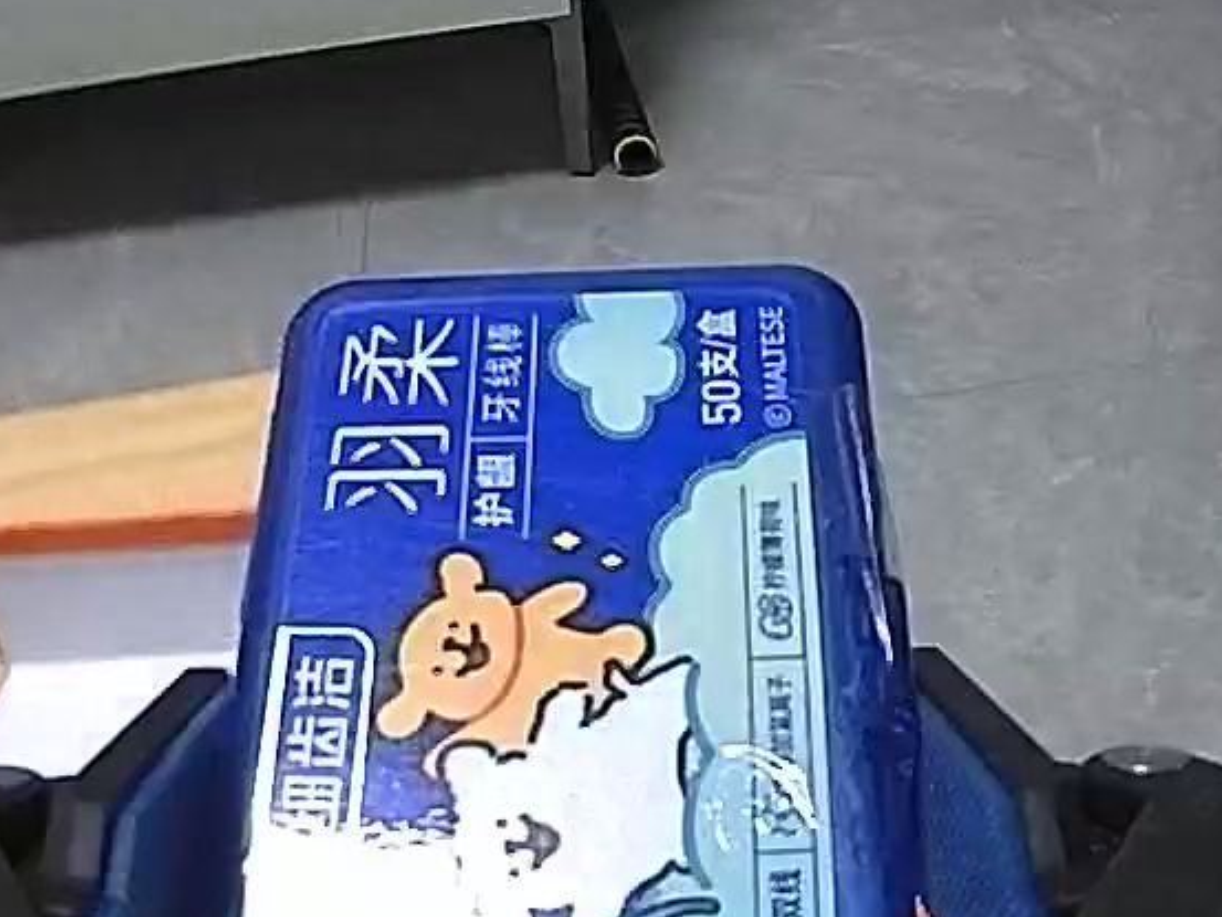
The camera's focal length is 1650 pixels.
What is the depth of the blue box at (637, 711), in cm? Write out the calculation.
Actual size ≈ 5.1 cm
Edge pixels: (248, 719), (913, 707)
Size in pixels = √((913 − 248)² + (719 − 707)²) = 665 px
Depth = focal length × actual size ÷ size in pixels = 1650 × 5.1 ÷ 665 = 12.7 cm
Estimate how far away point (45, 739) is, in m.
0.414
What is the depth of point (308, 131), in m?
1.586
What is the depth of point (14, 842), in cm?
9.8
